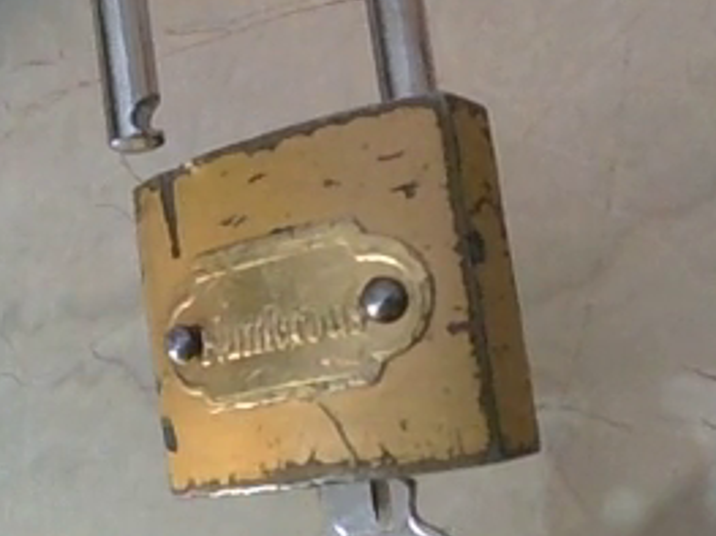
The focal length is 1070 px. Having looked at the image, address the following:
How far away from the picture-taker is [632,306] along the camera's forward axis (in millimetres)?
100

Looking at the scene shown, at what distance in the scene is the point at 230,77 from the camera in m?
0.144

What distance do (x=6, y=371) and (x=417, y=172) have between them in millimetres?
96

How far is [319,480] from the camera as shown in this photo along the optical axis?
7.5 centimetres

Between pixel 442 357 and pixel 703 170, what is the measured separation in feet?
0.142

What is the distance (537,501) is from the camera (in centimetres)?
9.9

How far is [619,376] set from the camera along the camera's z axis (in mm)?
99

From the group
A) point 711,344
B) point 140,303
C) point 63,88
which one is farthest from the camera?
point 63,88

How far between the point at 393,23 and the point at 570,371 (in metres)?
0.040

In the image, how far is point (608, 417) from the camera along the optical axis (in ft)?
0.322

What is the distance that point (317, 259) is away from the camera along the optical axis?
76 mm

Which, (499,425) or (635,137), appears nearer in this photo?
(499,425)

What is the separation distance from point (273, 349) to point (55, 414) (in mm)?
74

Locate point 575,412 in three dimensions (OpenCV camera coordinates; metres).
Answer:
(0.021, 0.014, 0.100)

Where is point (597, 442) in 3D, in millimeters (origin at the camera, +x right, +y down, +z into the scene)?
(22, 16, 98)

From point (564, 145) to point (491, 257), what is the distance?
0.040 metres

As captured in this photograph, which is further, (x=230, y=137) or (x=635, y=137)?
(x=230, y=137)

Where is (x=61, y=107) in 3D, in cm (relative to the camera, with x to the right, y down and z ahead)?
(-4.5, -2.4, 16.4)

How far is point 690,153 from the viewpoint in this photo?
0.102 m

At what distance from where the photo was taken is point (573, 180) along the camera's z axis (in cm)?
10.9

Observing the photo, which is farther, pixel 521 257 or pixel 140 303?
pixel 140 303

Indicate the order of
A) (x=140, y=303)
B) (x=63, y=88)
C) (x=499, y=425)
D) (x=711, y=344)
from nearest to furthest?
(x=499, y=425) < (x=711, y=344) < (x=140, y=303) < (x=63, y=88)
